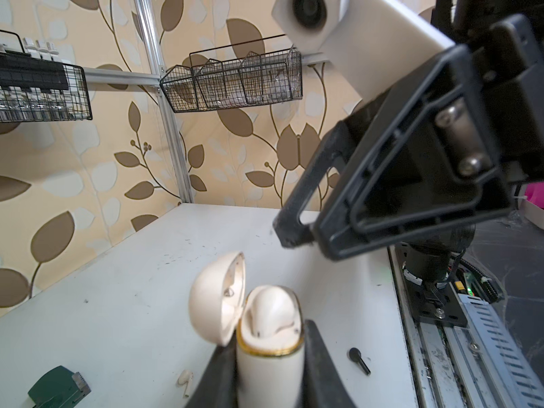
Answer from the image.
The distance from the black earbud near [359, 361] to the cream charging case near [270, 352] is 291 mm.
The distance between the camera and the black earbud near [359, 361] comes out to 291 mm.
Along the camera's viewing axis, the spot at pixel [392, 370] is 285 mm out.
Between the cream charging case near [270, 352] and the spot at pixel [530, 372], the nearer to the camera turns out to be the cream charging case near [270, 352].
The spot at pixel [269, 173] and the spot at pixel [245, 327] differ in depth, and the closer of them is the spot at pixel [245, 327].
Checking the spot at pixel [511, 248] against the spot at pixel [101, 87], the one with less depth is the spot at pixel [511, 248].
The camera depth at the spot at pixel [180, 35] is 709 mm.
